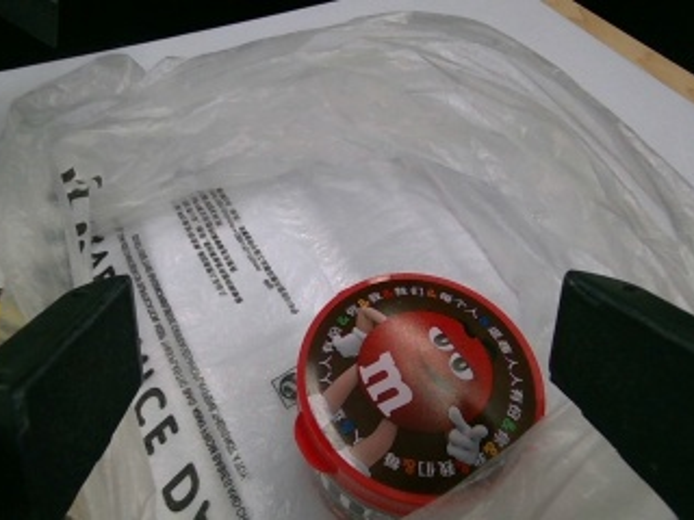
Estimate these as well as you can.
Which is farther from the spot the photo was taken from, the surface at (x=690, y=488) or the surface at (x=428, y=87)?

surface at (x=428, y=87)

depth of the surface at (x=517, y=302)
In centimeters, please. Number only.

21.6

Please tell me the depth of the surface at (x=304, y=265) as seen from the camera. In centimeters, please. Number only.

23.4

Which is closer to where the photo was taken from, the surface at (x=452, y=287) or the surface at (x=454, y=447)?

surface at (x=454, y=447)

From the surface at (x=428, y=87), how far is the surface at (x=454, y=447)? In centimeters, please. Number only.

15.0

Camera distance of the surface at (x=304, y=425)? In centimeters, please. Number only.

12.0

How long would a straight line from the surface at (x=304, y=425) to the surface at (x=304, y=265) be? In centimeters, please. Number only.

12.1

